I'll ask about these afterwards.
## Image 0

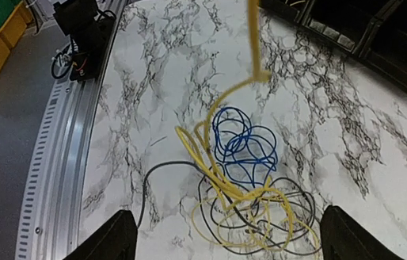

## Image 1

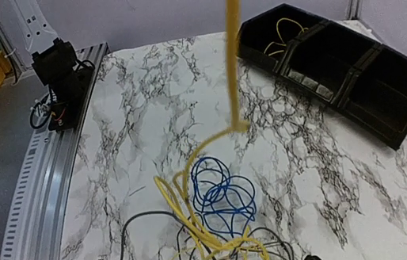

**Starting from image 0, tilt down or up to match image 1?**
up

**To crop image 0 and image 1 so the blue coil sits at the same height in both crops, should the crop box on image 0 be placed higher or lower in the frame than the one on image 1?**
higher

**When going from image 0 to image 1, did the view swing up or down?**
up

